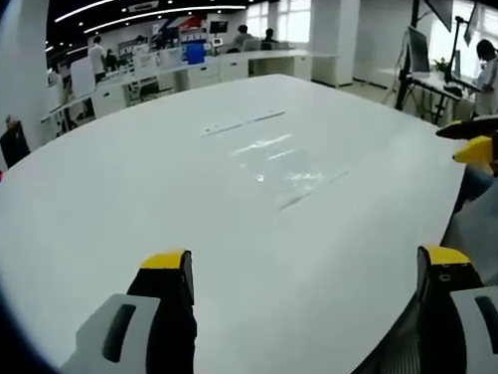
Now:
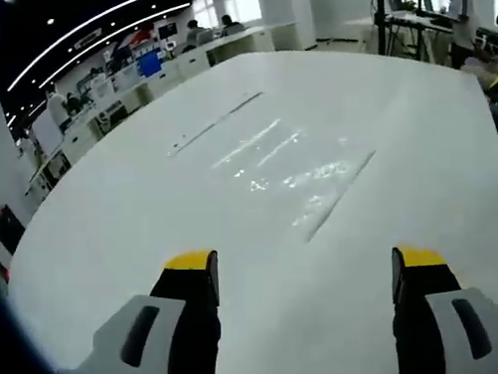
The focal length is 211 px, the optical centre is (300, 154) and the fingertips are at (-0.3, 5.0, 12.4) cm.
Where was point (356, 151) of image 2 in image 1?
[335, 169]
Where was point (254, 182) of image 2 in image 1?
[260, 175]
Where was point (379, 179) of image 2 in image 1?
[342, 189]
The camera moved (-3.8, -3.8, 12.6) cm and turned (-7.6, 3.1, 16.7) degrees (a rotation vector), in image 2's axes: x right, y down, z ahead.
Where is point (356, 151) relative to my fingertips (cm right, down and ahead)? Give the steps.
Match in image 1: (335, 169)
Lens distortion: small
Without the rotation = (335, 169) rotated by (7.6, -3.1, -16.7) degrees = (322, 132)
Disparity in x = 322 - 356 = -34 px
Pixels from centre = 322 - 300 = 22 px
Depth = (focal length * move right - pixels from centre * move ahead) / disparity = (211 * (-3.8) - 22 * 12.6) / (-34) = (-801.8 - 277.2) / (-34) = -1079 / (-34) = 31.7 cm
Right of the camera = (x - centre x) * depth / focal length = (356 - 300) * 31.7 / 211 = 8.4 cm
Down from the camera = (y - centre y) * depth / focal length = (151 - 154) * 31.7 / 211 = -0.5 cm
Offset = (right, down, depth) - fingertips = (8.4, -0.5, 31.7) - (-0.3, 5.0, 12.4) = (8.7, -5.5, 19.3) cm
Between the fingers? no
